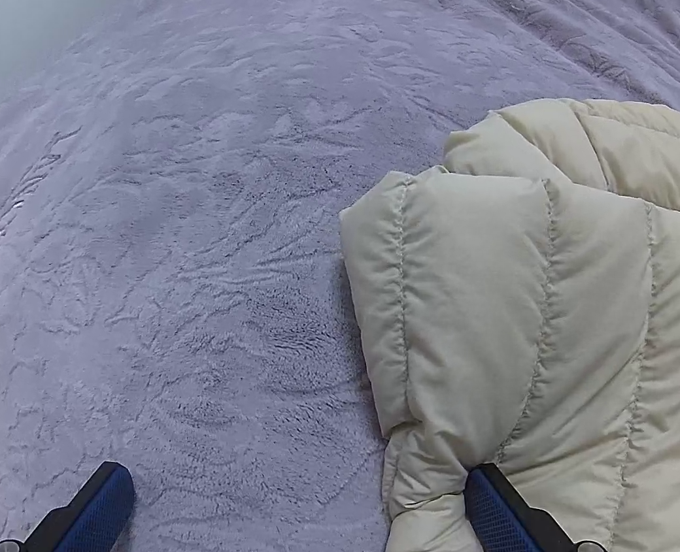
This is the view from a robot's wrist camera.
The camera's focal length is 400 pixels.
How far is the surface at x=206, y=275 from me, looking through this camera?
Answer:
13.4 centimeters
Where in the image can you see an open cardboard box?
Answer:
I can't answer that: there isn't an open cardboard box in the photo.
